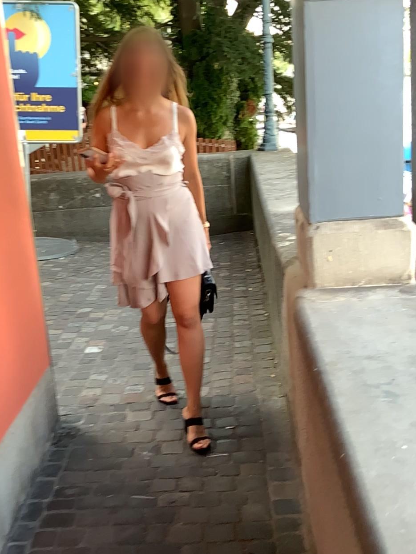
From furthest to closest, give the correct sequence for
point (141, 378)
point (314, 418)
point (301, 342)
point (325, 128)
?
point (141, 378)
point (325, 128)
point (301, 342)
point (314, 418)

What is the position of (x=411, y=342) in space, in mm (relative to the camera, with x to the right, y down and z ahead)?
(538, 172, 1915)

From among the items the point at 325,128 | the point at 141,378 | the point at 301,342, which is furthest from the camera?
the point at 141,378

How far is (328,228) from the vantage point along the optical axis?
236cm

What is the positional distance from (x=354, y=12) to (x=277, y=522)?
1.62 metres

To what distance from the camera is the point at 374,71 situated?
87.3 inches

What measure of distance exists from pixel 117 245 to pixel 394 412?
1568mm

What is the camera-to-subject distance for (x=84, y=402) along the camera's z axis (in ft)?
10.8

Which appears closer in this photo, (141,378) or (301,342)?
(301,342)

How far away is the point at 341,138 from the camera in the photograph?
230cm

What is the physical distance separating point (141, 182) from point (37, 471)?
1168 millimetres

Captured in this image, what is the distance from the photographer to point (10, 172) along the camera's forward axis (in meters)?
2.76

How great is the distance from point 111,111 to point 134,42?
0.94ft

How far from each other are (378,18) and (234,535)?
1.67m

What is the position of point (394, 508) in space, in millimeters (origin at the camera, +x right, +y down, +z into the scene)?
(303, 376, 1180)

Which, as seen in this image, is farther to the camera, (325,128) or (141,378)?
(141,378)

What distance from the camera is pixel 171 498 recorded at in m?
2.49

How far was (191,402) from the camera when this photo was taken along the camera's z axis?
2.77m

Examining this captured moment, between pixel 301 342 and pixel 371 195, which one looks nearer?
pixel 301 342

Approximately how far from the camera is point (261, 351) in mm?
3813

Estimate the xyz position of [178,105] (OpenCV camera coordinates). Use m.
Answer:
(-0.12, -0.68, 2.80)

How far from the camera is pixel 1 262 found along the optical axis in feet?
8.25

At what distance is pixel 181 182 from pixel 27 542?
1.42m
